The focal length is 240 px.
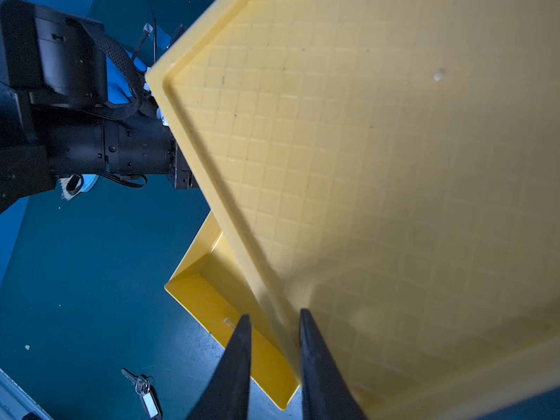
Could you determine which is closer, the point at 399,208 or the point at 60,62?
the point at 399,208

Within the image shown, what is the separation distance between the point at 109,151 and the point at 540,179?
0.858 feet

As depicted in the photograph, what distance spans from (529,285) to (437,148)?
0.052 meters

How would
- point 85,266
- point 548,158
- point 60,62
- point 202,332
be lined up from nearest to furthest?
point 548,158 < point 60,62 < point 202,332 < point 85,266

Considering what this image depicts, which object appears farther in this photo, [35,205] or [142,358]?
[35,205]

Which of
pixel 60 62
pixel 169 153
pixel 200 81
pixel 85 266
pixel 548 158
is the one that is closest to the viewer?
pixel 548 158

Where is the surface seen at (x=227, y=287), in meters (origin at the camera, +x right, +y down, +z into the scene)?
(-0.075, 0.101, 0.332)

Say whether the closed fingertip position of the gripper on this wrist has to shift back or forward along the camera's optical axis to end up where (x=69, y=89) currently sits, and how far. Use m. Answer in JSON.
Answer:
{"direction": "forward", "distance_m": 0.058}

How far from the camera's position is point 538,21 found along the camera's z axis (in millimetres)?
84

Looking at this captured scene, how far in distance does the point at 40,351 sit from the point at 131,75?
20.52 inches

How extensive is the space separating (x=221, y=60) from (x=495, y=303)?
0.490 ft

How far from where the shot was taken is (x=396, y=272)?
0.095 meters

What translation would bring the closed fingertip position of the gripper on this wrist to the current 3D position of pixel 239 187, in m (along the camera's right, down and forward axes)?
(-0.016, -0.058, 0.016)

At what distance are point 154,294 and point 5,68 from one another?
1.027ft

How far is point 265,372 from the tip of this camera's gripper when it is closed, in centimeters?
21.4

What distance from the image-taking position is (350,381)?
9.8 centimetres

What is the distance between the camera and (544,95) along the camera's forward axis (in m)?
0.083

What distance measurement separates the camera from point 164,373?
1.161 ft

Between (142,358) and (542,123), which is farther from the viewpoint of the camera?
(142,358)

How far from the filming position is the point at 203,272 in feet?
1.125

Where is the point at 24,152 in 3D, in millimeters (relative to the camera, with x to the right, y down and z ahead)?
(-175, -37, 151)

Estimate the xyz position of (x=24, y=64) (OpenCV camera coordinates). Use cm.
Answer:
(-16.0, -8.5, 13.6)

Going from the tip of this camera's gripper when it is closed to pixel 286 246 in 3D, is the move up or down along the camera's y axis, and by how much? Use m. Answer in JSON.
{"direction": "up", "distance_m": 0.032}

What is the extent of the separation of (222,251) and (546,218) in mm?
310

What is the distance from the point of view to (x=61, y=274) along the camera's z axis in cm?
41.7

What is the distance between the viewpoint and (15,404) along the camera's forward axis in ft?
1.389

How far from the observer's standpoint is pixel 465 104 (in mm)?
89
